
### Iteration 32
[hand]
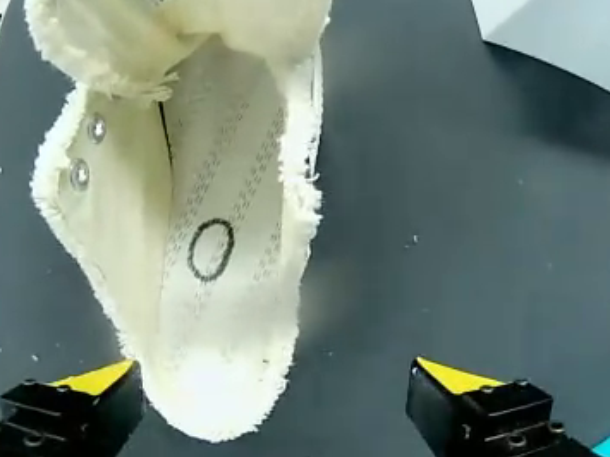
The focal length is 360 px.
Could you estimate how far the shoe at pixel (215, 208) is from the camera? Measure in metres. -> 0.186
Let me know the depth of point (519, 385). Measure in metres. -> 0.075
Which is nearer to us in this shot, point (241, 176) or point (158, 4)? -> point (158, 4)
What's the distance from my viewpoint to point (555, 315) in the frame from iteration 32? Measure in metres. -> 0.236

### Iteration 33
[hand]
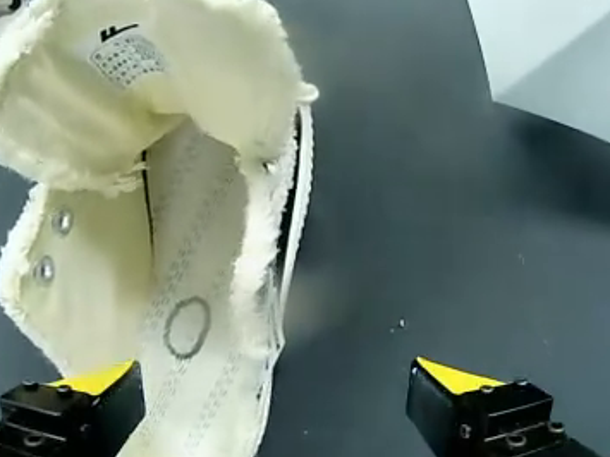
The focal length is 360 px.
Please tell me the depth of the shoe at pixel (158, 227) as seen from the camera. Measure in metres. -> 0.180
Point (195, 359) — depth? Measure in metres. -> 0.172
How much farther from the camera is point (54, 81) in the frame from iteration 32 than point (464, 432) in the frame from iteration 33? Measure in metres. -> 0.111

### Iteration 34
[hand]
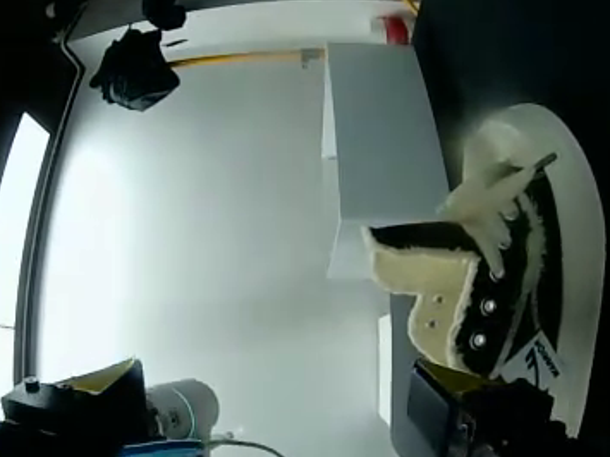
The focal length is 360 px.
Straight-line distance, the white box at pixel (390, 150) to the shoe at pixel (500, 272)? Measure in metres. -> 0.293
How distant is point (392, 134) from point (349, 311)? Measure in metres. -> 1.288
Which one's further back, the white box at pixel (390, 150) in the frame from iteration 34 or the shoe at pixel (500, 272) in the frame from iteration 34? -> white box
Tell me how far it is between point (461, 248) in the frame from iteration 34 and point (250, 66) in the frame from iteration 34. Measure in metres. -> 2.146

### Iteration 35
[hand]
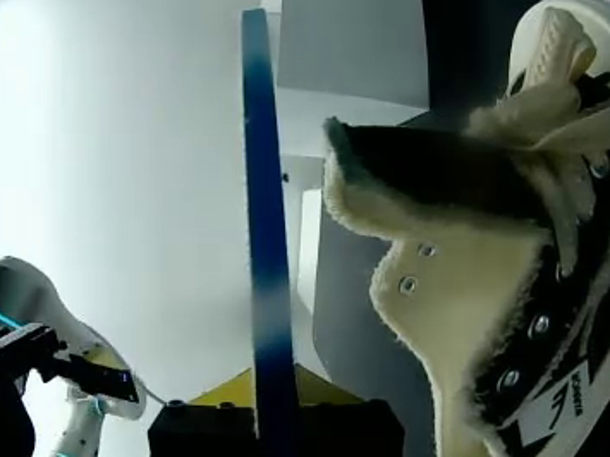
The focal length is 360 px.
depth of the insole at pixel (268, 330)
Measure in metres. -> 0.083
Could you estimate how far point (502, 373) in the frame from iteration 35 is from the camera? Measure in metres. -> 0.092
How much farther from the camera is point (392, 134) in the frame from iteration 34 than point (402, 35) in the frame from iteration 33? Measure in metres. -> 0.222
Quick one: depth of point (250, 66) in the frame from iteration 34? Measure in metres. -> 2.036
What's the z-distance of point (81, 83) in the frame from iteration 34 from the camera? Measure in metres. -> 2.161
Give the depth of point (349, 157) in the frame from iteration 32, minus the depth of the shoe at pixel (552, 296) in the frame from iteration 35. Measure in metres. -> 0.121
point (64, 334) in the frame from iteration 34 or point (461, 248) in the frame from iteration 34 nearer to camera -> point (461, 248) in the frame from iteration 34
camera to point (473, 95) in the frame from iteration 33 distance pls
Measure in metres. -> 0.232
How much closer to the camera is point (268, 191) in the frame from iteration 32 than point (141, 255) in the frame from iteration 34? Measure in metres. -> 1.529
